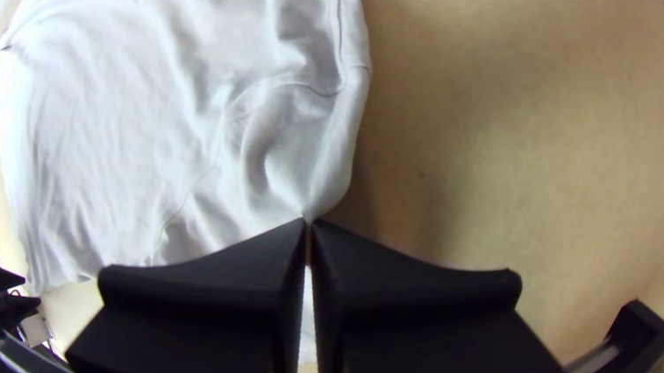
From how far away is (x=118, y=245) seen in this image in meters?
0.22

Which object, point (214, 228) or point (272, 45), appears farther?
point (214, 228)

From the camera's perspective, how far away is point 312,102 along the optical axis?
156 mm

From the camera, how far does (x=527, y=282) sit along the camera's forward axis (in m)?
0.16

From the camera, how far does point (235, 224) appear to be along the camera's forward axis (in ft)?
0.58

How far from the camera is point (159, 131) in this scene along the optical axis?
0.19 meters

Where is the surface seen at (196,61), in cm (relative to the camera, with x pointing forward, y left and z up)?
(17.8, 9.3, 8.4)

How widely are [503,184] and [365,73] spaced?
0.333 feet

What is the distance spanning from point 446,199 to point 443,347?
13.6 centimetres

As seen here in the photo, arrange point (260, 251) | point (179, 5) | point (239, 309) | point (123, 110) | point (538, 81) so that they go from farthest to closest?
point (123, 110) > point (179, 5) > point (538, 81) > point (260, 251) > point (239, 309)

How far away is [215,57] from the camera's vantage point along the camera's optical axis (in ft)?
0.57

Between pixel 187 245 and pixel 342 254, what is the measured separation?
0.520ft

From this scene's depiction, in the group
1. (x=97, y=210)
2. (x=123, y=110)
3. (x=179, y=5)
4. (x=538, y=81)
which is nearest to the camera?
(x=538, y=81)

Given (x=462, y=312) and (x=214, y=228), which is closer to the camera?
(x=462, y=312)

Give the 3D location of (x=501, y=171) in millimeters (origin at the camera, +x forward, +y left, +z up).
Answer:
(154, -98, 6)

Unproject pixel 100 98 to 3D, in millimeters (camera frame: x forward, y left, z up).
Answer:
(205, 209, 73)

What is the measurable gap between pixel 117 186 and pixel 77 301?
8.40 inches

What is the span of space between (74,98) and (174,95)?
15.3cm

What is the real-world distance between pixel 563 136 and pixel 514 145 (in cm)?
3.8

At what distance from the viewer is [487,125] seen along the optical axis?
0.15 metres

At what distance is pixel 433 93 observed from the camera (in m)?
0.16

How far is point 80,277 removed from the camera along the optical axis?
0.23 meters
